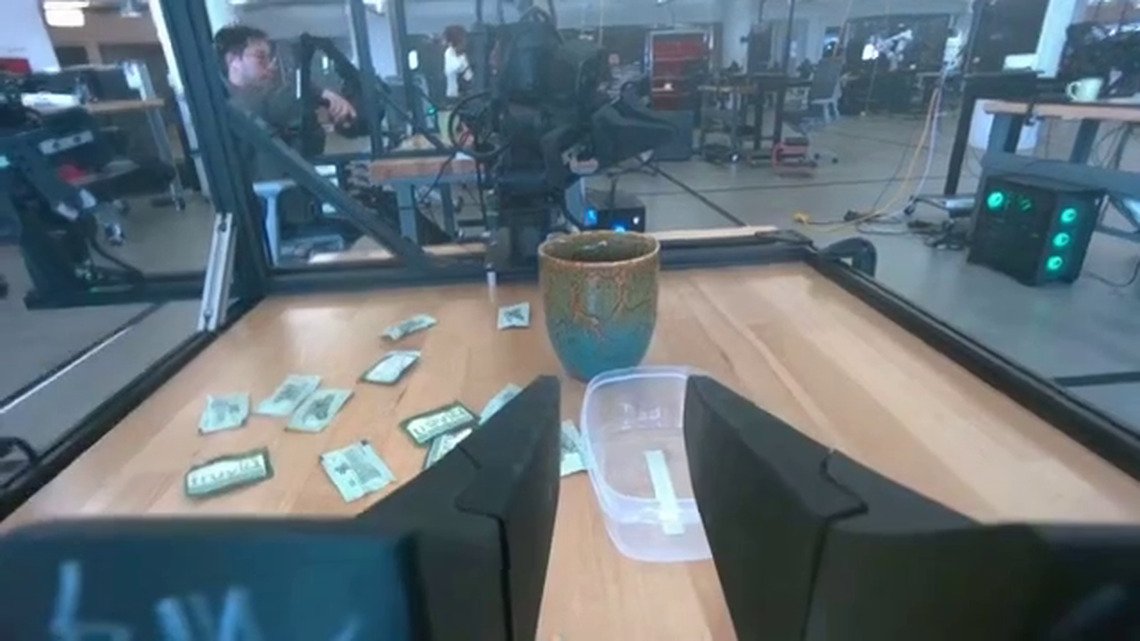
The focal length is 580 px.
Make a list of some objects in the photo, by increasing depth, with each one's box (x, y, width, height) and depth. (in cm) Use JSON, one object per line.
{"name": "clear plastic container", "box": [581, 367, 130, 196], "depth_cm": 41.7}
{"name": "ceramic cup", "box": [540, 231, 119, 150], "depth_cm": 43.5}
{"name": "ceramic cup", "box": [1065, 77, 39, 24], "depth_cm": 263.6}
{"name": "black computer tower", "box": [969, 176, 135, 109], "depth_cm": 307.1}
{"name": "office chair", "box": [786, 57, 57, 107], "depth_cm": 405.7}

